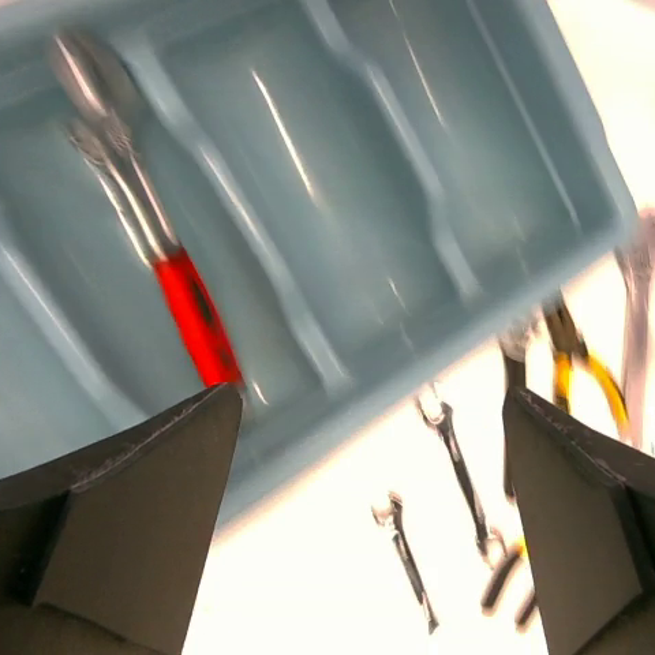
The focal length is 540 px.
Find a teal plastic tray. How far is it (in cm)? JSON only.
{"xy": [386, 173], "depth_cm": 38.5}
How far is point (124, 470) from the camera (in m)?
0.085
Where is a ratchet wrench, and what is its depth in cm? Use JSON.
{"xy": [96, 81], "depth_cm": 28.4}
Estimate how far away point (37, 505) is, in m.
0.064
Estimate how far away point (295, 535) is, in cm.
40.4
